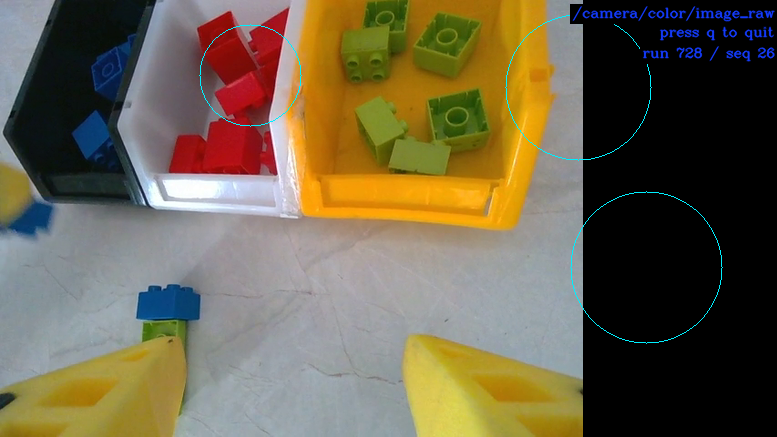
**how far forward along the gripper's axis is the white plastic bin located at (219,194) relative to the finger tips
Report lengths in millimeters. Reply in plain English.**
158 millimeters in the pointing direction.

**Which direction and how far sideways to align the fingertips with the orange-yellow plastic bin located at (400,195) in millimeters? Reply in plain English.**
From here, 61 millimeters right.

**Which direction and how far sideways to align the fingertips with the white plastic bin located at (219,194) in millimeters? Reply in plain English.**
48 millimeters left, more or less.

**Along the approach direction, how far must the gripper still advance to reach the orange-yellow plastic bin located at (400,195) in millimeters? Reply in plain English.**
117 millimeters or so.

